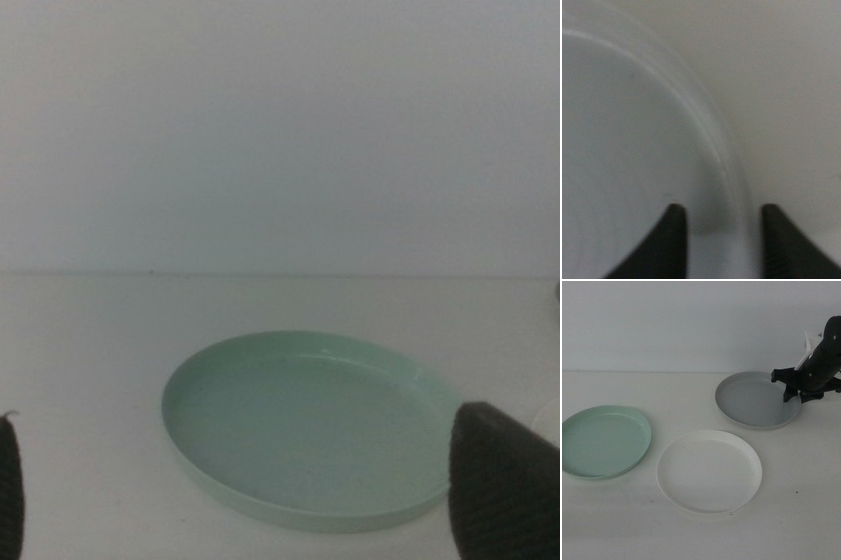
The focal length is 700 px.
### How far away from the viewer does the mint green bowl at (314, 421) sit?
44.8cm

### Does the gap between the lens and the spot at pixel (274, 75) exceed 100cm?
no

### Please give distance of the spot at pixel (61, 168) from the mint green bowl at (314, 421).
31.1cm

### Give the 3D distance separating the spot at pixel (47, 531) and the spot at pixel (274, 75).
38.7cm

### The spot at pixel (384, 104) vs the spot at pixel (47, 531), which is nearer the lens?
the spot at pixel (47, 531)

### How much distance separates the camera from the spot at pixel (112, 49)?
55.1cm

